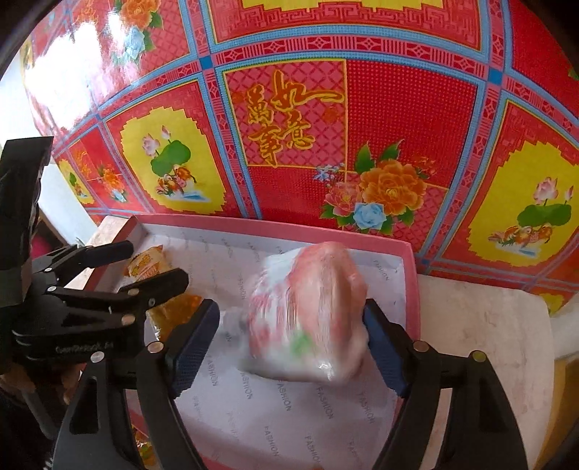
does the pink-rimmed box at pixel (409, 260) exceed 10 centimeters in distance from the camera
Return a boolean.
True
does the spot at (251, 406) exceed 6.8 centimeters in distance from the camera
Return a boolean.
True
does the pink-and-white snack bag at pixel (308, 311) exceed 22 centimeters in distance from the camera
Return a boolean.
False
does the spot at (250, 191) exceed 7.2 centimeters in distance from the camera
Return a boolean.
True
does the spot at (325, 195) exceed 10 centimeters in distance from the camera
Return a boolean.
True
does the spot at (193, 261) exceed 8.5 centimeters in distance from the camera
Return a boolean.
True
